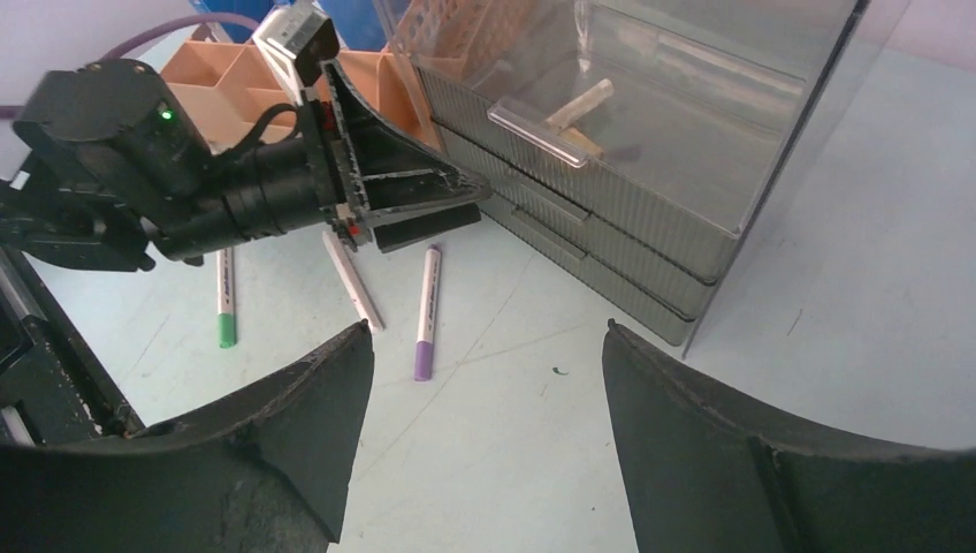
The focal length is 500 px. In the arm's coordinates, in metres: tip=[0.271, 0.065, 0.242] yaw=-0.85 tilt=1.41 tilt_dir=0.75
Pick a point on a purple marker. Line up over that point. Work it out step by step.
Purple marker: pixel (432, 262)
Where the gripper would land: (542, 463)
Error right in the image ≈ -0.087 m
Error up in the image ≈ 0.169 m
Image right, in the arm's axes = (cos(yaw), sin(yaw)) = (cos(-0.85), sin(-0.85)) = (0.660, -0.751)
Image up, in the arm's axes = (-sin(yaw), cos(yaw)) = (0.751, 0.660)
Move = error right × image right + error up × image up = -0.087 × (0.660, -0.751) + 0.169 × (0.751, 0.660) = (0.069, 0.177) m
New position = tip + move = (0.271, 0.065) + (0.069, 0.177) = (0.340, 0.242) m
Distance to move = √(0.069² + 0.177²) = 0.190 m
Lined up to begin with (within 0.02 m)? 0.190 ≥ 0.02, so no
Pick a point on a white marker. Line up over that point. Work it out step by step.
White marker: pixel (347, 264)
Where the gripper would land: (542, 463)
Error right in the image ≈ -0.169 m
Error up in the image ≈ 0.176 m
Image right, in the arm's axes = (cos(yaw), sin(yaw)) = (cos(-0.85), sin(-0.85)) = (0.660, -0.751)
Image up, in the arm's axes = (-sin(yaw), cos(yaw)) = (0.751, 0.660)
Move = error right × image right + error up × image up = -0.169 × (0.660, -0.751) + 0.176 × (0.751, 0.660) = (0.021, 0.243) m
New position = tip + move = (0.271, 0.065) + (0.021, 0.243) = (0.292, 0.308) m
Distance to move = √(0.021² + 0.243²) = 0.244 m
Lined up to begin with (within 0.02 m)? 0.244 ≥ 0.02, so no
